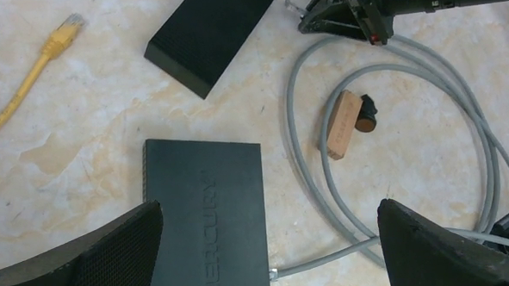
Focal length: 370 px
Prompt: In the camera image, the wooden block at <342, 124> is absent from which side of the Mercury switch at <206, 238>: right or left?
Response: left

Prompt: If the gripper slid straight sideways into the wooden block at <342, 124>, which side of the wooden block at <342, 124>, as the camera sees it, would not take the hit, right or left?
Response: right

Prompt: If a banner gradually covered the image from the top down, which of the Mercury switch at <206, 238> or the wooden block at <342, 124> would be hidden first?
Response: the wooden block

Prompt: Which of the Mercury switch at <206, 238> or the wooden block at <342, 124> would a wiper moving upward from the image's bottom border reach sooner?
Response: the Mercury switch

